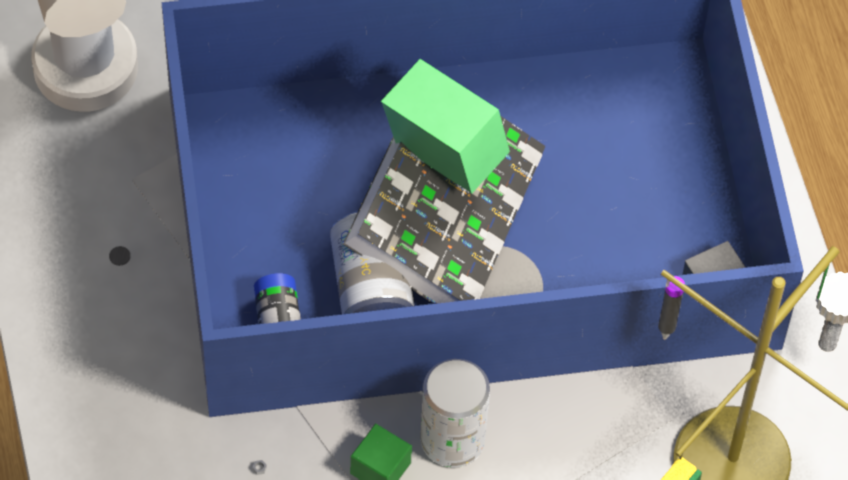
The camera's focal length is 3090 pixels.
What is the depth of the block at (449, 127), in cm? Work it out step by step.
True size ≈ 13.5 cm
Endpoints: (392, 89), (500, 161)
Size in the image = sqrt((500 - 392)^2 + (161 - 89)^2) = 130 px
Depth = focal length * true size / size in the image = 3090 * 13.5 / 130 = 320.9 cm
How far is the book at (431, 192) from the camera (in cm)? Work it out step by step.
True size ≈ 15.3 cm
Endpoints: (378, 168), (509, 229)
Size in the image = sqrt((509 - 378)^2 + (229 - 168)^2) = 145 px
Depth = focal length * true size / size in the image = 3090 * 15.3 / 145 = 326.0 cm
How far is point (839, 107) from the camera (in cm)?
441.5
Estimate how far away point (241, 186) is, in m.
3.293
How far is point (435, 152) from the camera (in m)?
3.149
